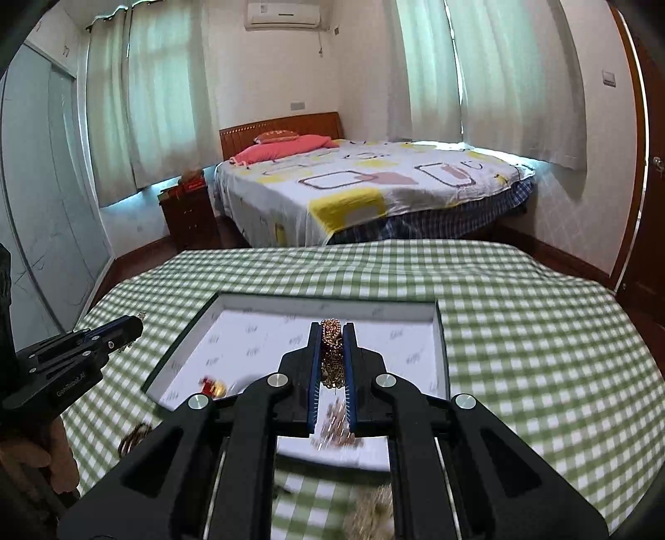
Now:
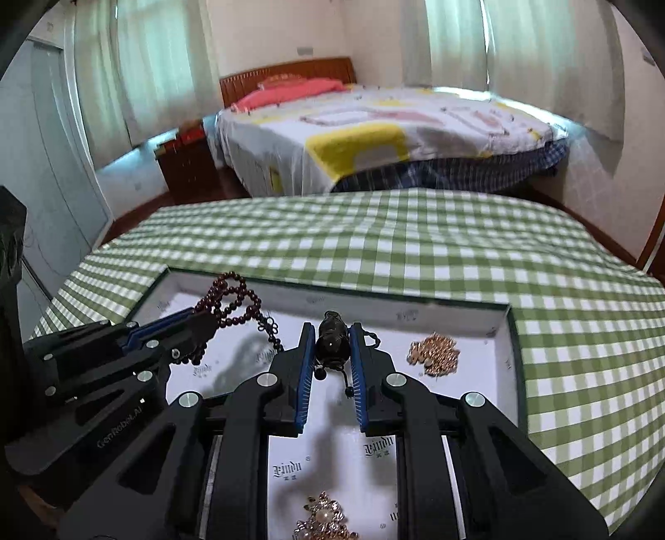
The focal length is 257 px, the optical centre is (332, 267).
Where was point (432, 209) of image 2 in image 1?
[400, 253]
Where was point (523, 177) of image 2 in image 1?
[492, 219]
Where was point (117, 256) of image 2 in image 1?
[153, 285]
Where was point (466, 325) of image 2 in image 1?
[414, 316]
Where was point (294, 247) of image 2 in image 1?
[307, 281]
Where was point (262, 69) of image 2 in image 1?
[258, 123]
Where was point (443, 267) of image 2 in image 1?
[402, 288]
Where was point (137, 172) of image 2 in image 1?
[139, 214]
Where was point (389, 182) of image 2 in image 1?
[371, 234]
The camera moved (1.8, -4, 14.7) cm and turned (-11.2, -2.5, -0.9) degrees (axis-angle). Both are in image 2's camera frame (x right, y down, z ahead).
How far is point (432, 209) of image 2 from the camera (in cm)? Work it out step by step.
Same point in image 1: (400, 253)
Lens distortion: too large to triangulate
Depth by eye ≈ 34.8 cm
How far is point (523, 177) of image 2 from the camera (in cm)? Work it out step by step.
Same point in image 1: (492, 219)
Lens distortion: too large to triangulate
Depth by eye ≈ 79.5 cm
